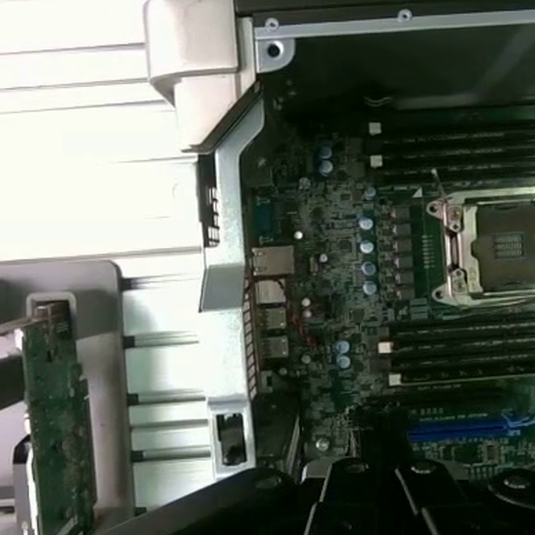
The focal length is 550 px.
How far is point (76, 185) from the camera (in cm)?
36.7
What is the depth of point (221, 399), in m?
0.20
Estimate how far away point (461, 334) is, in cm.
35.0
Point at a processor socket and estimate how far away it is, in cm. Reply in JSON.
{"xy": [509, 243], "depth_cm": 35.0}
